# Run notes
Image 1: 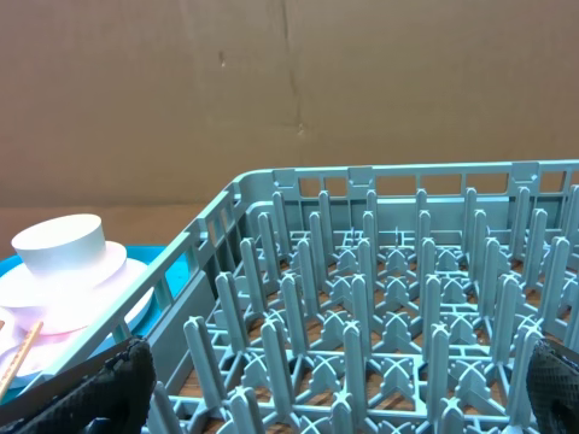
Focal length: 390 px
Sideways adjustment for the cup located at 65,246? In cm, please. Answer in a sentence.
Measured left/right from the fingertips, the cup located at 65,246 sits 25.4 cm left.
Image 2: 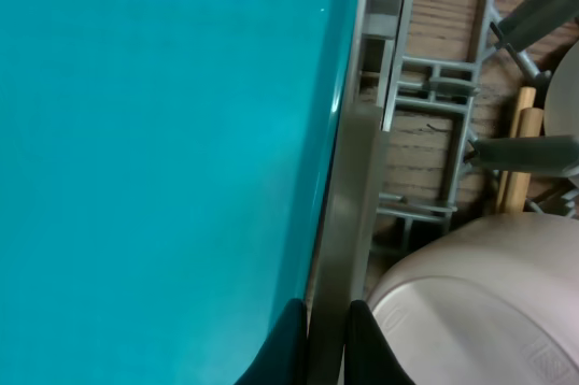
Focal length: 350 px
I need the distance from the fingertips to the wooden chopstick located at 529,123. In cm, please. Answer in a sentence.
From the fingertips, the distance to the wooden chopstick located at 529,123 comes to 12.0 cm.
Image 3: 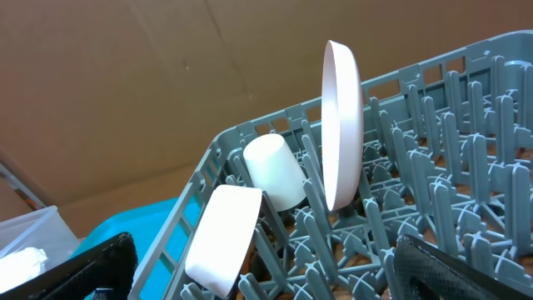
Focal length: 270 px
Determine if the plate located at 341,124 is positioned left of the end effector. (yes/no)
No.
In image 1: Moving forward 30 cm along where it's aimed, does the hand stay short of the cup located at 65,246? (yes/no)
No.
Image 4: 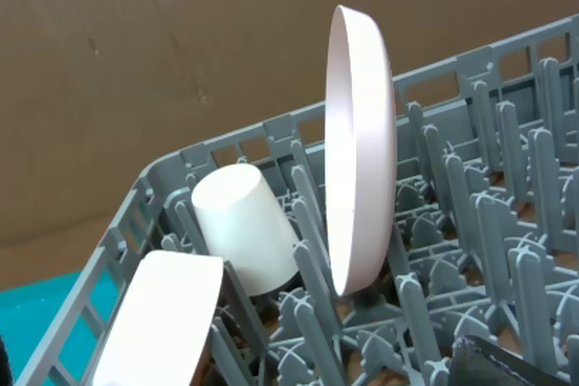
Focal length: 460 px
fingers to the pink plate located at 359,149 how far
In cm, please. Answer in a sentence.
Right now, the pink plate located at 359,149 is 14.1 cm from the gripper tips.
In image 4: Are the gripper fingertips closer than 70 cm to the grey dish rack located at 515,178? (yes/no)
Yes.
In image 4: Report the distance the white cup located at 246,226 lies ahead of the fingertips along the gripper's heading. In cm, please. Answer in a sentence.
The white cup located at 246,226 lies ahead of the gripper tips, along the gripper axis, by 21.6 cm.
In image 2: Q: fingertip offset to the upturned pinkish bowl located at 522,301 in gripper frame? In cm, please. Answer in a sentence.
To land the fingertips on the upturned pinkish bowl located at 522,301, translate the gripper 5.0 cm right, 0.9 cm up and 0.3 cm back.
